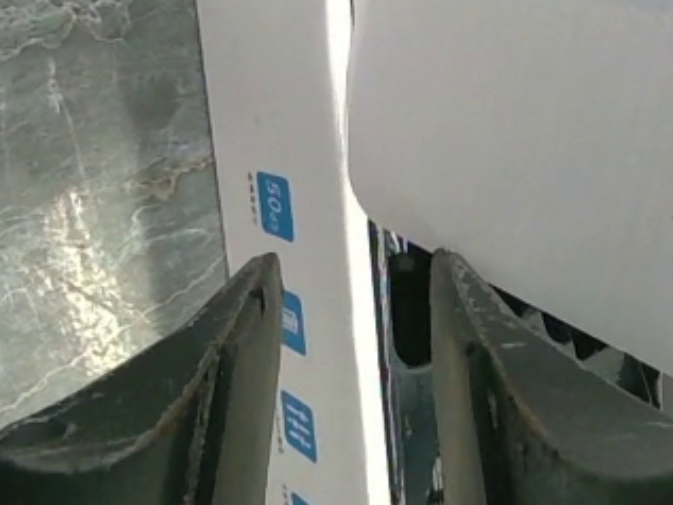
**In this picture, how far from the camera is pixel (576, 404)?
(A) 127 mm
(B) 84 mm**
B

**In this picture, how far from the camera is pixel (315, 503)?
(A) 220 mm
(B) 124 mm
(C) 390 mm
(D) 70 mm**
A

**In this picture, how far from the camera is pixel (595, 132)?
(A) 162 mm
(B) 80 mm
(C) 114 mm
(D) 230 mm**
C

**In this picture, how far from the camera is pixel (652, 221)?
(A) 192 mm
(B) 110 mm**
B

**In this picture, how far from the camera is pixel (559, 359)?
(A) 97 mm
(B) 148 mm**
A

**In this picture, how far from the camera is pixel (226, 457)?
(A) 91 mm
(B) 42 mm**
A

